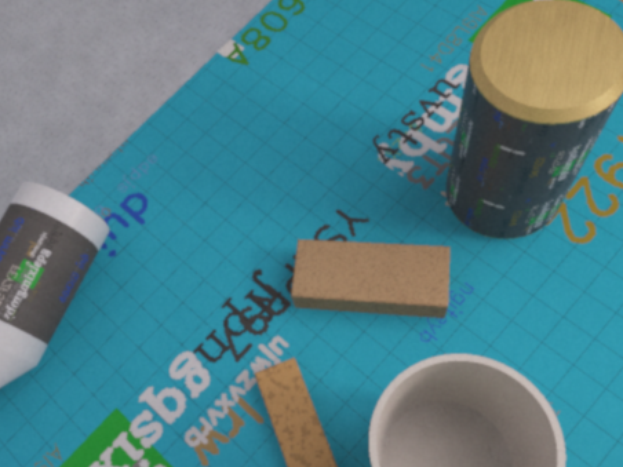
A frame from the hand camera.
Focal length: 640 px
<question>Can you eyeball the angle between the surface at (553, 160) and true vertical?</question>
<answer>~0 degrees.</answer>
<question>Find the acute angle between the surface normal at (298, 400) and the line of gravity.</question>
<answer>~0 degrees.</answer>
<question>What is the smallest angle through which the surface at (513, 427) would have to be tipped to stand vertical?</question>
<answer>~3 degrees.</answer>
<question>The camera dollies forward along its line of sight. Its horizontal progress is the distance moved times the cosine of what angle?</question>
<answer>~64 degrees.</answer>
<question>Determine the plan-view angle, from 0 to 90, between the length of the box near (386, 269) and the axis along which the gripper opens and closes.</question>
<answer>~8 degrees.</answer>
